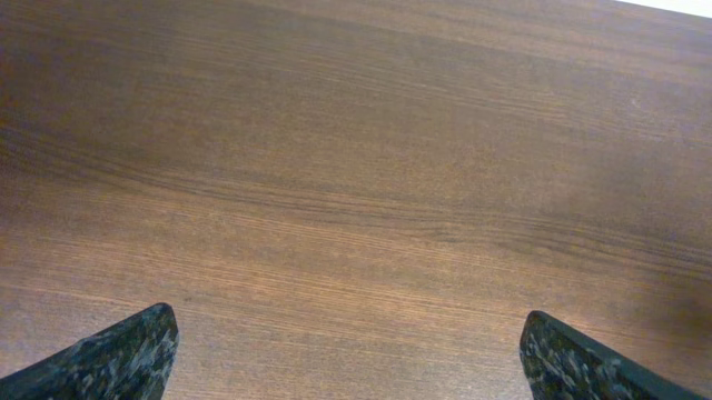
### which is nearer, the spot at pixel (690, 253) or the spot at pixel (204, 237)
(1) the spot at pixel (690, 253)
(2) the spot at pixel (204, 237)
(2) the spot at pixel (204, 237)

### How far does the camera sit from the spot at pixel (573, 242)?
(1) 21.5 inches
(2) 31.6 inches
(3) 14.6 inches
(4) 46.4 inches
(3) 14.6 inches

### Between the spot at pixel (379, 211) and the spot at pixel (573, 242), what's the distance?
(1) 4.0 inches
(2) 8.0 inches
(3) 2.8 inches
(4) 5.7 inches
(2) 8.0 inches

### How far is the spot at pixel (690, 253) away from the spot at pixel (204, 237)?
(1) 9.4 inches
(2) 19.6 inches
(2) 19.6 inches

